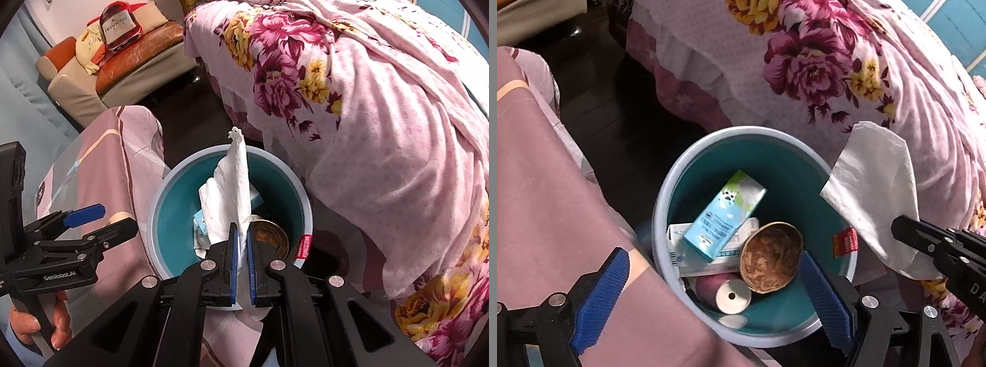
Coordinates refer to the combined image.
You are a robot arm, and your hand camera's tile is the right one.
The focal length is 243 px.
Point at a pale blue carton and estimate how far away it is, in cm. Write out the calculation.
Position in the image: (725, 214)
Edge pixels: (695, 251), (754, 179)
Size in the image = √((754 - 695)² + (251 - 179)²) = 93 px
Real size ≈ 11.9 cm
Distance from the camera = focal length × real size / size in the image = 243 × 11.9 / 93 = 31.1 cm
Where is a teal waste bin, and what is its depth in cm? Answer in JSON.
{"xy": [703, 157], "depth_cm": 25.6}
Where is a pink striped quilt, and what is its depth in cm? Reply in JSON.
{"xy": [522, 188], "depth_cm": 13.6}
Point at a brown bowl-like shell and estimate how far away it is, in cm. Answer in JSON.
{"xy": [770, 257], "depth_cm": 34.6}
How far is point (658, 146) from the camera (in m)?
0.75
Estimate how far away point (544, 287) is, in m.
0.12
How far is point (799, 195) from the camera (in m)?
0.32
